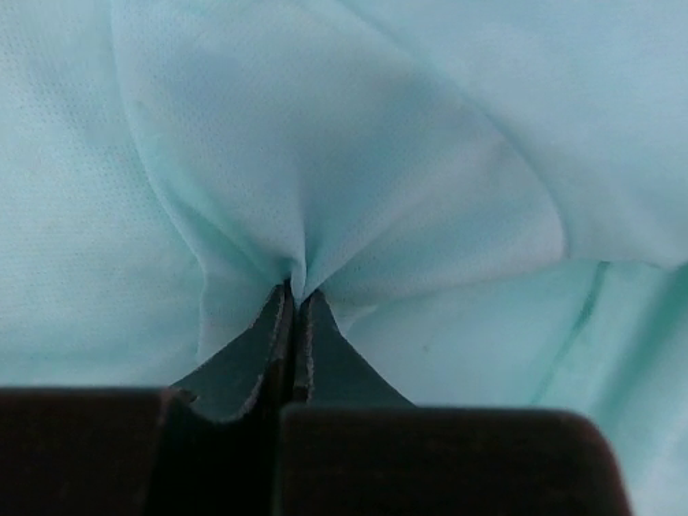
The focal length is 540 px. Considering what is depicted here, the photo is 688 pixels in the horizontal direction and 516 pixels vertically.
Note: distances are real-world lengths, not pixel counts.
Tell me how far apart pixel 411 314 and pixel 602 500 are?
0.170m

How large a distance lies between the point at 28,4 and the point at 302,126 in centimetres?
7.9

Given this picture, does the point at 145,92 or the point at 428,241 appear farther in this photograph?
the point at 428,241

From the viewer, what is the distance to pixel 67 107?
142mm

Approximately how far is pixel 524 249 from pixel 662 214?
0.057 m

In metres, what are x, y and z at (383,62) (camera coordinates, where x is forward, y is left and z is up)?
(0.159, -0.012, 0.059)

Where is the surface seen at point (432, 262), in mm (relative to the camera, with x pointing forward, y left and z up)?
(183, -30, -1)

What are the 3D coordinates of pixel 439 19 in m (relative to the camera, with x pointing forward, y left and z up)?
(0.161, -0.029, 0.073)

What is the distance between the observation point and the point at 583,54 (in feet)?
0.577

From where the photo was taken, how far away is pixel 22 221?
14.7 cm

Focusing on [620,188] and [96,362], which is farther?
[620,188]

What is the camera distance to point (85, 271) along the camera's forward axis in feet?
0.515

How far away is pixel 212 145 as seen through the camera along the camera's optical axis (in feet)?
0.494

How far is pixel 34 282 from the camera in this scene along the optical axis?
15.3 centimetres

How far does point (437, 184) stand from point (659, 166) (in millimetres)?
84

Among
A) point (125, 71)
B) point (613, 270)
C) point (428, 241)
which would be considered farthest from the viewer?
point (613, 270)

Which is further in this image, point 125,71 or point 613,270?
point 613,270

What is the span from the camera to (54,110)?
0.463 feet

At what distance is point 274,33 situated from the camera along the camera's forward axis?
0.485 ft

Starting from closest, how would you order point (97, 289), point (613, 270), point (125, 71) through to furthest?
point (125, 71), point (97, 289), point (613, 270)

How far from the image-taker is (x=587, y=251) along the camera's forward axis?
0.208 meters

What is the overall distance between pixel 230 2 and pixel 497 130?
3.65 inches
